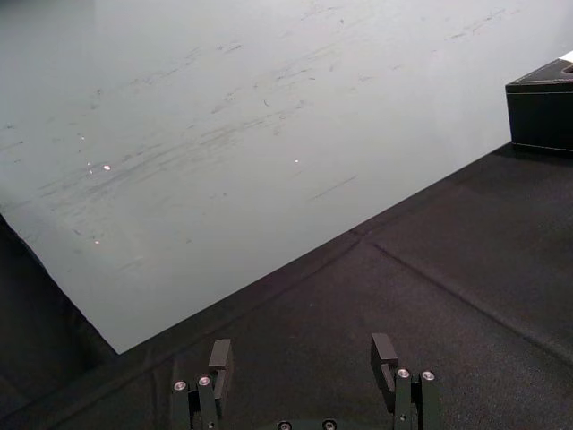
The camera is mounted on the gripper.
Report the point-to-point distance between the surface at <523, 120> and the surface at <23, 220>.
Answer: around 83.1 centimetres
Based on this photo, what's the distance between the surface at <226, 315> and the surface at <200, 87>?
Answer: around 39.3 centimetres
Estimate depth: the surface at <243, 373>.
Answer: around 40.8 centimetres
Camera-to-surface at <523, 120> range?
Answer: around 52.7 centimetres
